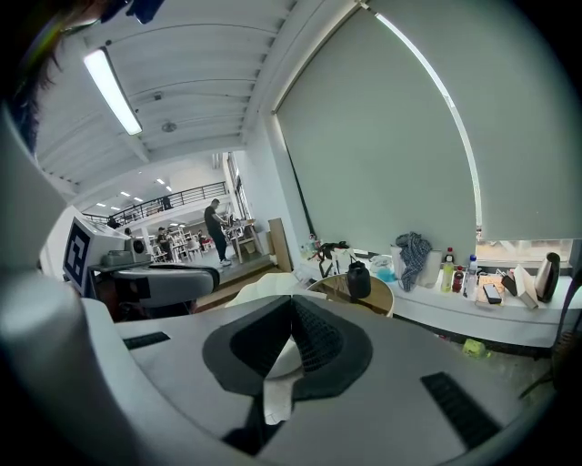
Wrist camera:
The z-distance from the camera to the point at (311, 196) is 67.3 in.
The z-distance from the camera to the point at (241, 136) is 95.0 in.
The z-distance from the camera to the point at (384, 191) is 35.1 in.
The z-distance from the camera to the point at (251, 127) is 81.7 in.
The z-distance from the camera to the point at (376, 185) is 36.5 in.
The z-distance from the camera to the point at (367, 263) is 47.4 in.
